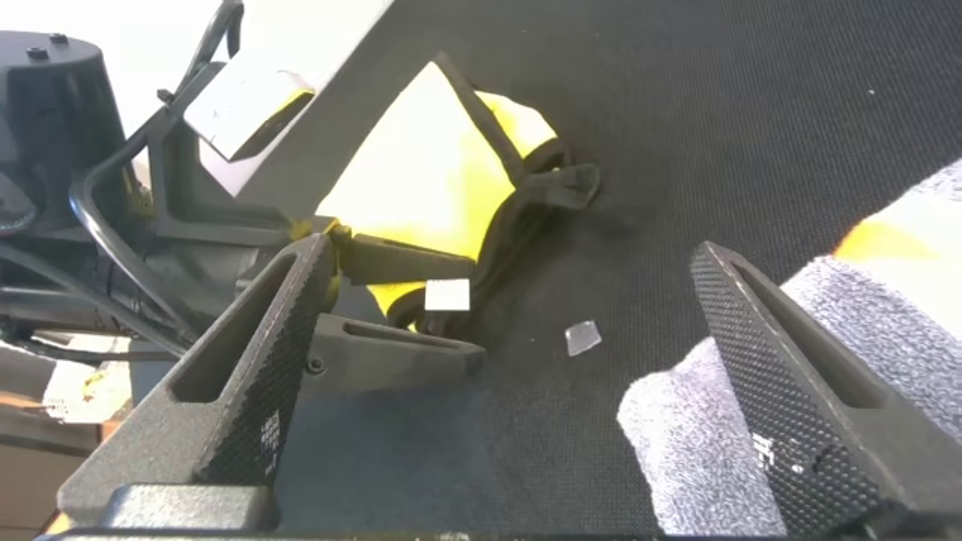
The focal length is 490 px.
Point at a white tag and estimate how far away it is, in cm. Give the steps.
Pixel: (445, 292)
Edge pixels: (426, 294), (469, 294)
Span in the image = 469 − 426 = 43 px
Actual span ≈ 2.5 cm
Depth = focal length × actual span ÷ span in the image = 490 × 2.5 ÷ 43 = 28.5 cm
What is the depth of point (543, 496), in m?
0.208
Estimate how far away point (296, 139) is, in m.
0.550
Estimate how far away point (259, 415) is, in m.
0.085
